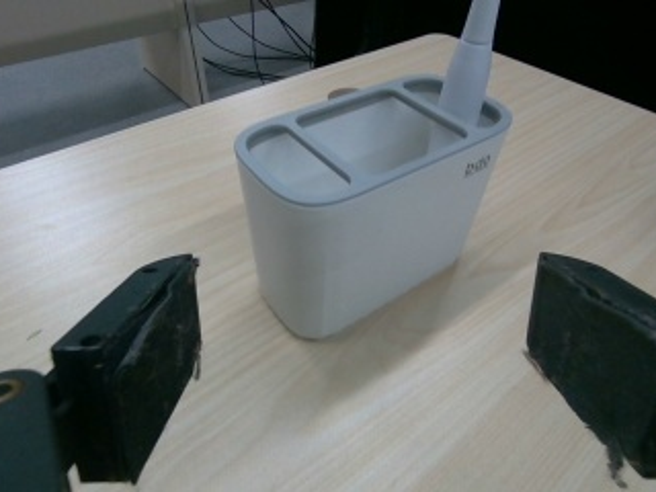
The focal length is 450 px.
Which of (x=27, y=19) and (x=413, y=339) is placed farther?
(x=27, y=19)

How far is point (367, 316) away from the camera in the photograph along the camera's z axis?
0.942 feet

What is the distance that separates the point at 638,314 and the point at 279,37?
7.348ft

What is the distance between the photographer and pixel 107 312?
7.3cm

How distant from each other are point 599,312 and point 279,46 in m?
2.181

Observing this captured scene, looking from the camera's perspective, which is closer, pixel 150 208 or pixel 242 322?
pixel 242 322

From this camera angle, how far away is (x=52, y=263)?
1.019 ft

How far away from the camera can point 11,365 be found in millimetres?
254

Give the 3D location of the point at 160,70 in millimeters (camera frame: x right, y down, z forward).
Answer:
(-688, -723, 1831)

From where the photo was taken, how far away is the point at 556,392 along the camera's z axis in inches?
9.96

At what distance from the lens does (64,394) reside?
6.5 centimetres

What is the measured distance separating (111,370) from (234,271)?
24.6 cm

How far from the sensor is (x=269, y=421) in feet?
0.777

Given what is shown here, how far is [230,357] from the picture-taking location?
0.862 ft

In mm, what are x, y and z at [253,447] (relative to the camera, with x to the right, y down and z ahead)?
(-38, 103, 227)

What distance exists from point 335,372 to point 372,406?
2.9cm

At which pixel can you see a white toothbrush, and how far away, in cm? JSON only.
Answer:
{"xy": [472, 64], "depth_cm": 22.9}

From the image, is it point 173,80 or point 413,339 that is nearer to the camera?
point 413,339
